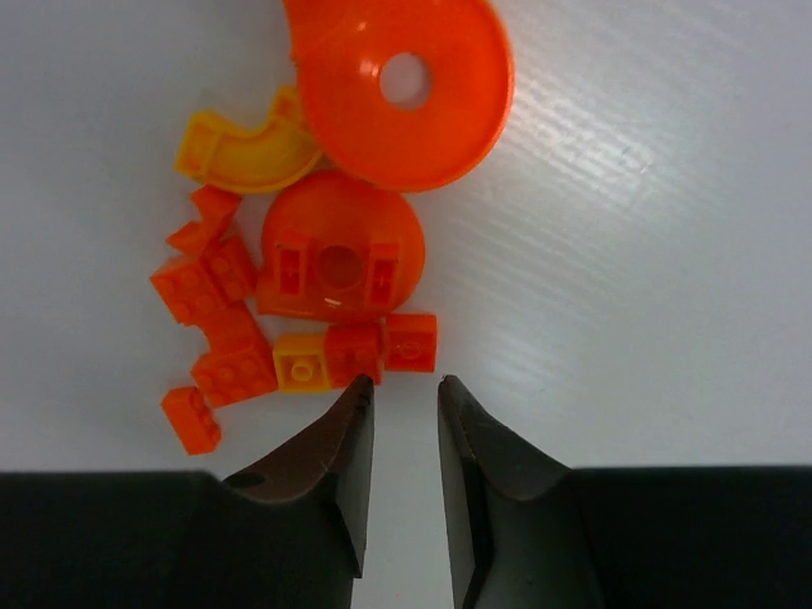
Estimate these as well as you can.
Is the orange brick at [353, 349] further left than the gripper is? Answer: Yes
Give the along-axis distance from the fingertip plane to the orange brick at [353, 349]. Use cm. No need to be exact. Answer: Looks like 1 centimetre.
